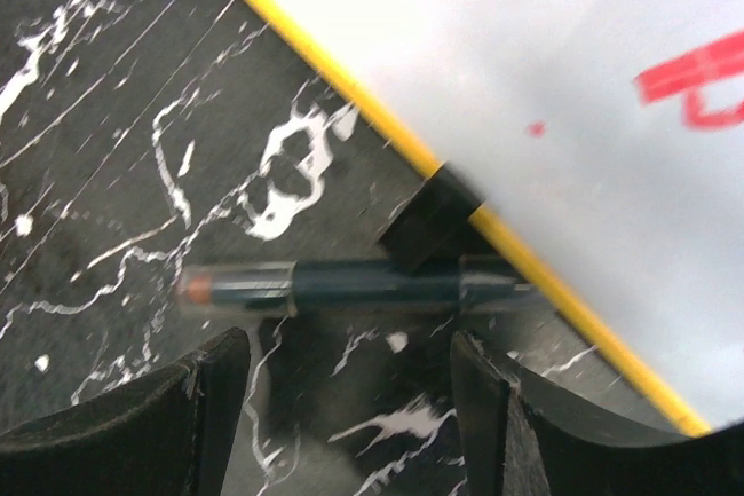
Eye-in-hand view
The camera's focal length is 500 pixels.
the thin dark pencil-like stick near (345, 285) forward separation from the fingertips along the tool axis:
9 millimetres
